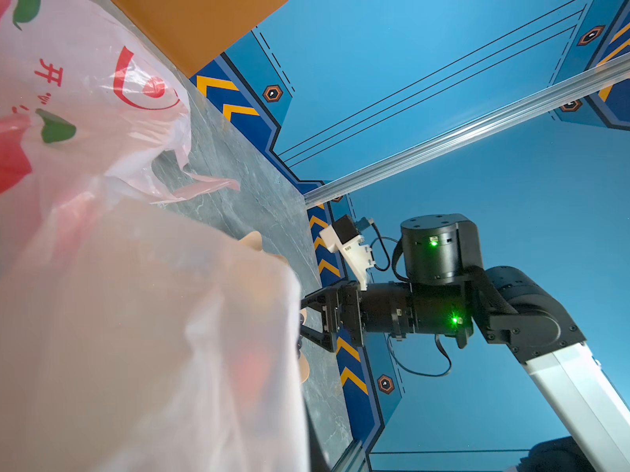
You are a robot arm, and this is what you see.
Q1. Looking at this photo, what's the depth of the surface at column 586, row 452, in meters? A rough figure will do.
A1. It's roughly 0.31 meters from the lens.

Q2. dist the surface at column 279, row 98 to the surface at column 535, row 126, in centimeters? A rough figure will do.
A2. Just about 74 centimeters.

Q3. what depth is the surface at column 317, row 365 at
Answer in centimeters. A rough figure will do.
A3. Approximately 65 centimeters.

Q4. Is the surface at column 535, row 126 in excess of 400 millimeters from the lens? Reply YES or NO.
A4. YES

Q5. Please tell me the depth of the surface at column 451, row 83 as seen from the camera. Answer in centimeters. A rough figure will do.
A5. It's 71 centimeters away.

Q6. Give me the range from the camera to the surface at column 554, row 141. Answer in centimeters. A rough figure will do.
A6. 81 centimeters, roughly.

